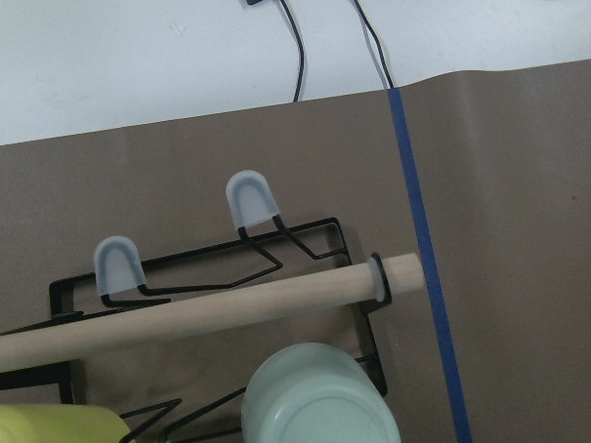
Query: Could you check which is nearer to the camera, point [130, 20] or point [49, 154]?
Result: point [49, 154]
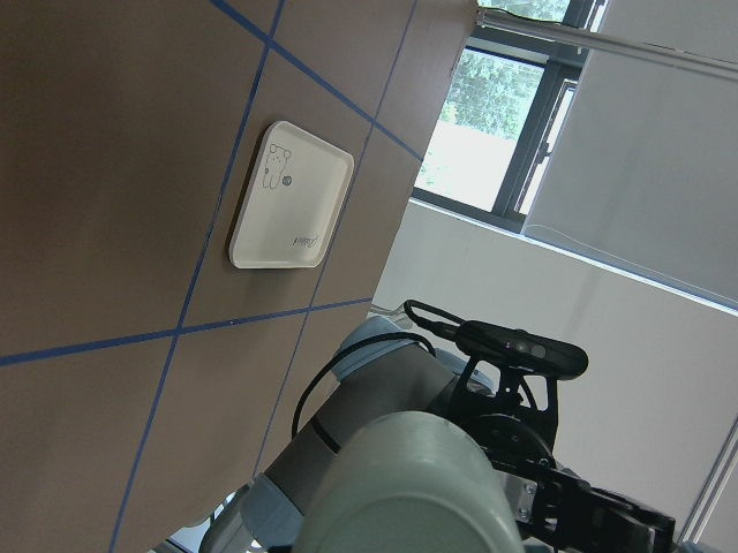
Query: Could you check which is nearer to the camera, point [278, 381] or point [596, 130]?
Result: point [278, 381]
